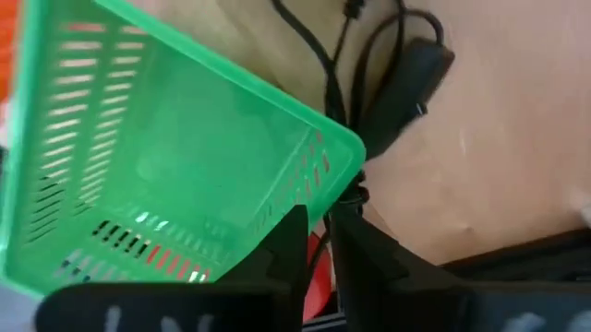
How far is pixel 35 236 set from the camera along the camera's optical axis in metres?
0.147

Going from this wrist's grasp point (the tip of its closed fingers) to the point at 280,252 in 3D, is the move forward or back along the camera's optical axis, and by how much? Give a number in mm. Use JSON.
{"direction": "back", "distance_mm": 43}

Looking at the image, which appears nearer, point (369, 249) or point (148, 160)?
point (369, 249)

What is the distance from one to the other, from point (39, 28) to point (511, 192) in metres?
0.210

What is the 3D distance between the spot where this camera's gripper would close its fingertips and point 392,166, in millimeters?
66

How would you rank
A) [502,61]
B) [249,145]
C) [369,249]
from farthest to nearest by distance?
[249,145], [502,61], [369,249]

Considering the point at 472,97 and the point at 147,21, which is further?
the point at 472,97

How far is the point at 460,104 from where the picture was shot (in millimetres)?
133

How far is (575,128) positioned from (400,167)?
0.251 ft

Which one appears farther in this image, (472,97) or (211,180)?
(211,180)

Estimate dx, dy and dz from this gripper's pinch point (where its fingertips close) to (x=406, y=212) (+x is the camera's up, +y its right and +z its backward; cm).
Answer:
(-0.7, 5.3, -6.1)

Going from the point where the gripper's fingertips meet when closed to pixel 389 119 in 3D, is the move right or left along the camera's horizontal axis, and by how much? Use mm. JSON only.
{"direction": "right", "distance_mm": 32}

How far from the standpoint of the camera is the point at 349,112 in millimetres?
149

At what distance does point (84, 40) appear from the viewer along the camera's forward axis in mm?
106

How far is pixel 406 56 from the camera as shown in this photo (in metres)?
0.125

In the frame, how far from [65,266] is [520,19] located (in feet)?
0.765

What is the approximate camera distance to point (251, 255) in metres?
0.065

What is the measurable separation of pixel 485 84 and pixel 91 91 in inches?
6.54

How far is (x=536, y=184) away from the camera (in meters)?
0.153

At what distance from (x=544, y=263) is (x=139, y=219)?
0.768 feet

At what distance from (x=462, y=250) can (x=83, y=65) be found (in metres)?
0.218

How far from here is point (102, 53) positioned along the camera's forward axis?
11.7cm

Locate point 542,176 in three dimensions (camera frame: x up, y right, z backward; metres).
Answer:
(-0.005, 0.124, -0.149)

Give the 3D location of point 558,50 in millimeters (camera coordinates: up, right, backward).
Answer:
(46, 102, -115)

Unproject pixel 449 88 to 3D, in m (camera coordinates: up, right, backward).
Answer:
(0.034, 0.067, -0.130)

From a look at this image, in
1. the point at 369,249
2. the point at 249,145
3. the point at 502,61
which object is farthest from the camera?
the point at 249,145

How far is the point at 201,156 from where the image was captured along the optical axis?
0.172 metres
